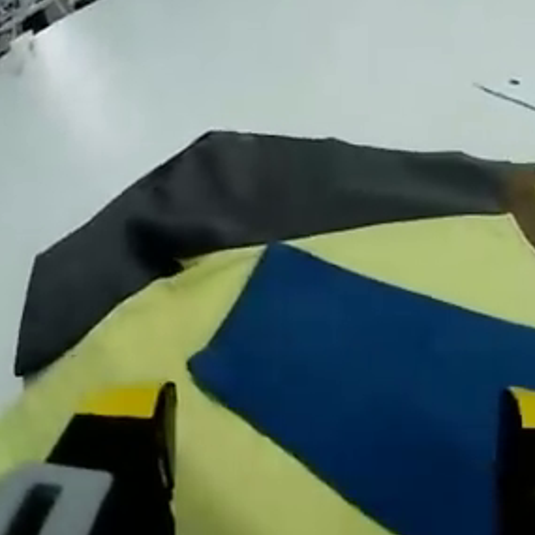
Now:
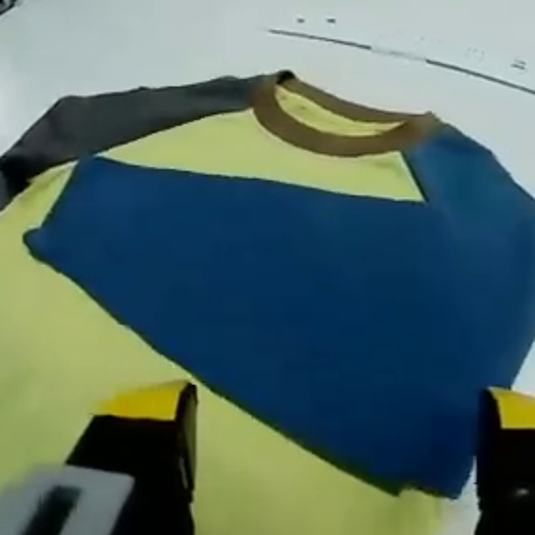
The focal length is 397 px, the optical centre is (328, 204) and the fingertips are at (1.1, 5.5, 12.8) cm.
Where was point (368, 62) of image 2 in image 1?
out of view
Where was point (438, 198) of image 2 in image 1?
out of view
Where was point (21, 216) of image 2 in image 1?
[169, 315]
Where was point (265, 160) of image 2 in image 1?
out of view
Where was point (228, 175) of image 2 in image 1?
[497, 317]
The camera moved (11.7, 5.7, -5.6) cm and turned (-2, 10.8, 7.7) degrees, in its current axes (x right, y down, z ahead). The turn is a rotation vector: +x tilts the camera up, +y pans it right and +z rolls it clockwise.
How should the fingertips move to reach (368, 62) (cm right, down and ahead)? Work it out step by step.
Same point in image 1: out of view, so can't triangulate
Depth by eye ~ 32.6 cm
Right of the camera ~ 3.5 cm
Down from the camera ~ -12.3 cm
Offset = (right, down, depth) - fingertips = (3.5, -12.3, 32.6) - (1.1, 5.5, 12.8) = (2.4, -17.8, 19.8) cm
Between the fingers? no
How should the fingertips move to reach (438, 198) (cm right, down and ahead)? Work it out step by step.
Same point in image 1: out of view, so can't triangulate
Depth by eye ~ 20.9 cm
Right of the camera = (x - centre x) * depth / focal length = (438 - 328) * 20.9 / 397 = 5.8 cm
Down from the camera = (y - centre y) * depth / focal length = (198 - 204) * 20.9 / 397 = -0.3 cm
Offset = (right, down, depth) - fingertips = (5.8, -0.3, 20.9) - (1.1, 5.5, 12.8) = (4.7, -5.8, 8.1) cm
Between the fingers? no
